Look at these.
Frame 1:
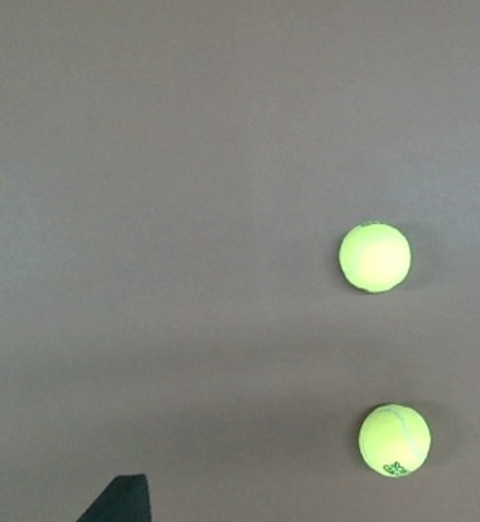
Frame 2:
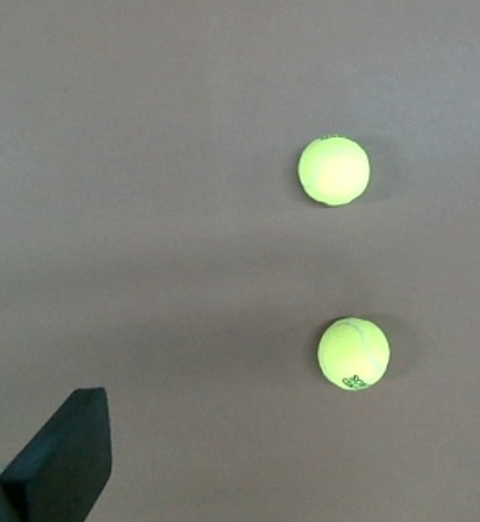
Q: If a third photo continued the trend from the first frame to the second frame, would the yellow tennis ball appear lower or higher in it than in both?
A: higher
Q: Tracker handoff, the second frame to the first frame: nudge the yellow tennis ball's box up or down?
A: down
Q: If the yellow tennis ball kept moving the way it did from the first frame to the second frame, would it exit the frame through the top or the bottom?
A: the top
